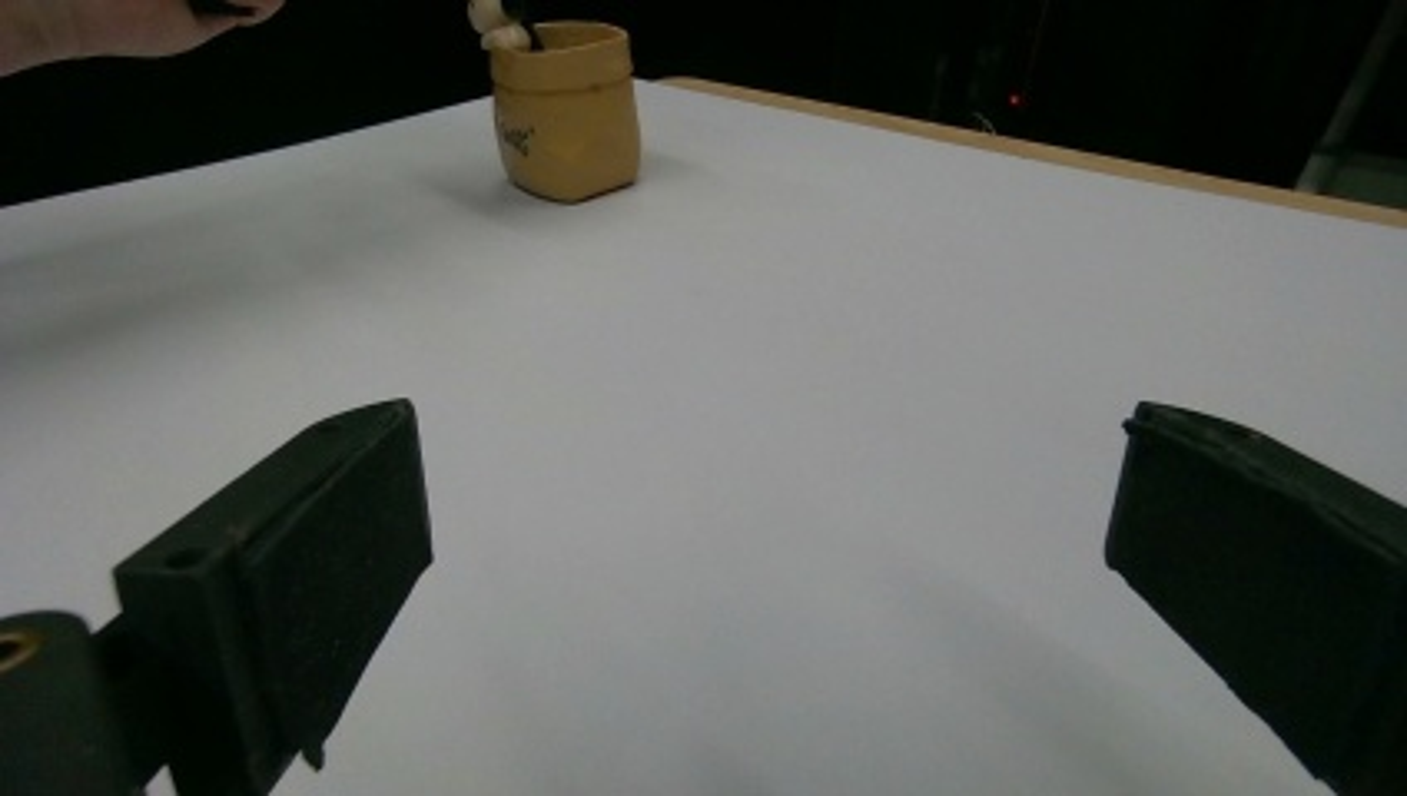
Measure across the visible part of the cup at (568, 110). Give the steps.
True size ≈ 7.5 cm
Opposite edges: (495, 119), (637, 103)
Size in pixels = √((637 - 495)² + (119 - 103)²) = 143 px
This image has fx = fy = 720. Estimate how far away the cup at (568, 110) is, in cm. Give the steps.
Distance = focal length × true size / size in pixels = 720 × 7.5 / 143 = 37.8 cm
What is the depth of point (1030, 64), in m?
1.813
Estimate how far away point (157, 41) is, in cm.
29.4
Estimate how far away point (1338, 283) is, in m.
0.280
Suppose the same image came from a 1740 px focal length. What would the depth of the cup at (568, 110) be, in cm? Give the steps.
Distance = focal length × true size / size in pixels = 1740 × 7.5 / 143 = 91.3 cm
